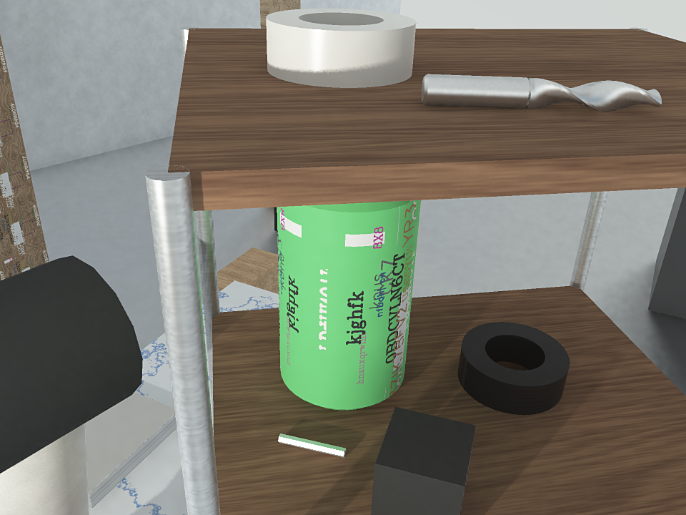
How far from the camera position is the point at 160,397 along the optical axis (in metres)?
0.86

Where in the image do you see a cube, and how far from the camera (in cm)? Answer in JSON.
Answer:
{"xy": [421, 466], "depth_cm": 25.1}

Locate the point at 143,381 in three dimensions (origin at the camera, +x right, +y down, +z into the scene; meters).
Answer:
(-0.276, 0.172, 0.884)

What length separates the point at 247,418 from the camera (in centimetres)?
32.2

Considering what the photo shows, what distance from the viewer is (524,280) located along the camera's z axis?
2500 mm

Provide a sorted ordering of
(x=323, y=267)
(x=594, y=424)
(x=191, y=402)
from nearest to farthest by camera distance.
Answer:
(x=191, y=402), (x=323, y=267), (x=594, y=424)

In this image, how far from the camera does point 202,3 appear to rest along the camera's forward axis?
3.78 meters

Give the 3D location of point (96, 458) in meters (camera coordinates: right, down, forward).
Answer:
(-0.282, 0.229, 0.727)

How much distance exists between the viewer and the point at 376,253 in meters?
0.28

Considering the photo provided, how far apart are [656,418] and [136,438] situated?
1.982 ft

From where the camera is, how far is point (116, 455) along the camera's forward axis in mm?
731

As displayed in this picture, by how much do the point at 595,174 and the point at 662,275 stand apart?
2344 mm

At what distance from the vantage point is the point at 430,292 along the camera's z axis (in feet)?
7.87

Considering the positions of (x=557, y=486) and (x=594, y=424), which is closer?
(x=557, y=486)

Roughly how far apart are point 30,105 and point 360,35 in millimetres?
3487

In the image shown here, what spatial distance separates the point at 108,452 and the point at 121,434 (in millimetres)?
29

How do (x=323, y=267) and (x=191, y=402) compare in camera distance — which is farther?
(x=323, y=267)

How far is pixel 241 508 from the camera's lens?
0.899 feet
